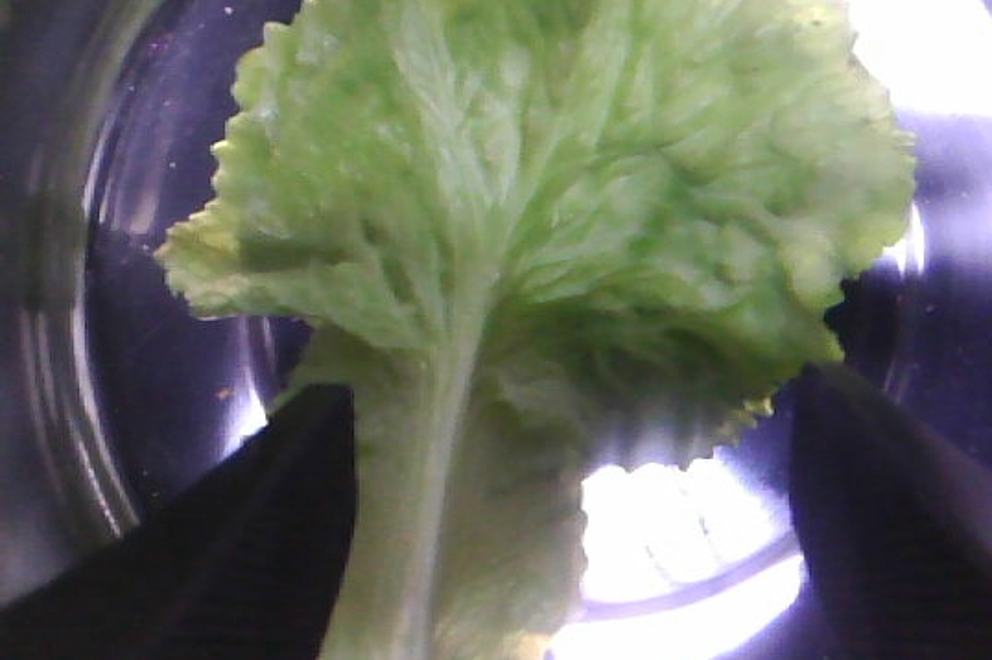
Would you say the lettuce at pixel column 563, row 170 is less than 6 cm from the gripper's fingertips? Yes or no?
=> Yes
